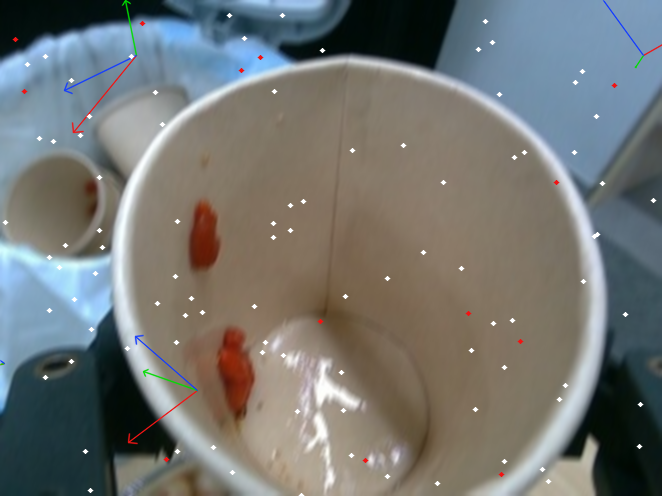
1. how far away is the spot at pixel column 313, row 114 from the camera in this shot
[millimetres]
112 millimeters
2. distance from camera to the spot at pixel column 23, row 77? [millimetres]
264 millimeters
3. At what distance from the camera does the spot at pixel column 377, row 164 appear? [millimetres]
127 millimeters
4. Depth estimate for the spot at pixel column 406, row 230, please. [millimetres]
138 millimeters
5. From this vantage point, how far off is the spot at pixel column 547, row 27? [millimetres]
1393 millimeters
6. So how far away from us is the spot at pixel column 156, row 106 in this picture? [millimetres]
292 millimeters
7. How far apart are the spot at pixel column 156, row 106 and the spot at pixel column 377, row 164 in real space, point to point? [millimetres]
222 millimeters
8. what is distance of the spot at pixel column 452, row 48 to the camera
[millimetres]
1703 millimeters
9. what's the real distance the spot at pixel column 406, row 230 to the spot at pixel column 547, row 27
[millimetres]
1543 millimeters
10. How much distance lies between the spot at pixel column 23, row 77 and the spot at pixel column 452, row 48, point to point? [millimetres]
1695 millimeters
